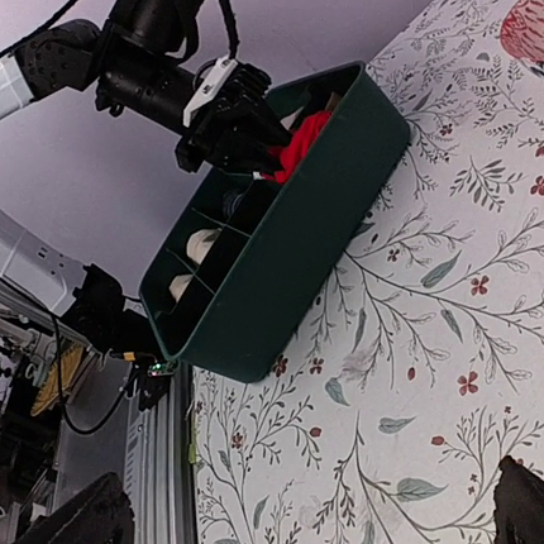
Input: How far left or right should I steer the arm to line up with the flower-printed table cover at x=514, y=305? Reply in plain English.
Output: The lateral move that lines the hand up with the flower-printed table cover is 117 mm to the right.
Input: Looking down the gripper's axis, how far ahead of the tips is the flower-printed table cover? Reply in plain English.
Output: The remaining forward travel before the fingers are even with the flower-printed table cover is 136 mm.
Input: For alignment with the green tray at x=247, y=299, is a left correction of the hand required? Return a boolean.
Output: True
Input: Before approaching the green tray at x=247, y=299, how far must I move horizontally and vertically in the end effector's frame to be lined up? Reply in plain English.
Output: The in-plane displacement from the gripper axis to the green tray at x=247, y=299 amounts to 47 mm to the left and 70 mm down.
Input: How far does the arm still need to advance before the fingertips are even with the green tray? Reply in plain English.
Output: The forward offset of the green tray from the gripper's fingertips along the gripper's pointing direction is 234 mm.
